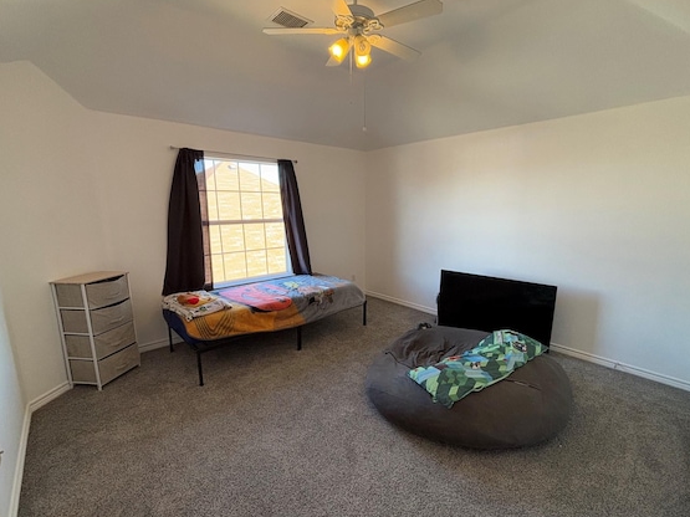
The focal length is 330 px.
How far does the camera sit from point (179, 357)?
3232mm

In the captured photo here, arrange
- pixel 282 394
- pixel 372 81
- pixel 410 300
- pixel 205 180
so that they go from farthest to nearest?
pixel 410 300, pixel 205 180, pixel 372 81, pixel 282 394

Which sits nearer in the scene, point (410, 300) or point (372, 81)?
point (372, 81)

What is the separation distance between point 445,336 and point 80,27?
11.3 feet

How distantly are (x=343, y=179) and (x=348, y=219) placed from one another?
1.93ft

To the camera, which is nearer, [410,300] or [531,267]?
[531,267]

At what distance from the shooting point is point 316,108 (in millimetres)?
3558

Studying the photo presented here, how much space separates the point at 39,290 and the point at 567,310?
4.50 m

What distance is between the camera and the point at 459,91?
3.01 m

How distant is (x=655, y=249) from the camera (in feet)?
8.39

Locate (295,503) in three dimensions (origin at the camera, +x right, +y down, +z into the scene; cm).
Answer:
(-24, 123, 163)

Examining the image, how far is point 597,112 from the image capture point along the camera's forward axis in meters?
2.75

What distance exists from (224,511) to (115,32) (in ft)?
9.72

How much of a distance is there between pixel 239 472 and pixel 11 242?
2.21 meters

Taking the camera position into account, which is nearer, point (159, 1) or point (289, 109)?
point (159, 1)

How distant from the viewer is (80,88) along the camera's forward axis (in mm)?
2733

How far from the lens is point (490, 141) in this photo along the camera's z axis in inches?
140

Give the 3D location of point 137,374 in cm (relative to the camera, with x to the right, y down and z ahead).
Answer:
(-179, 101, 291)

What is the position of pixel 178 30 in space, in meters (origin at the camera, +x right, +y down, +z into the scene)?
(-1.13, -1.56, 2.33)

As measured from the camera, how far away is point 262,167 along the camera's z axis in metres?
4.18

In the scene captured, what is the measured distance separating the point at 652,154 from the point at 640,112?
0.35 meters

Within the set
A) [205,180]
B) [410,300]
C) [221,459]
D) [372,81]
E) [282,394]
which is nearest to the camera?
[221,459]

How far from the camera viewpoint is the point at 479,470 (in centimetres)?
179
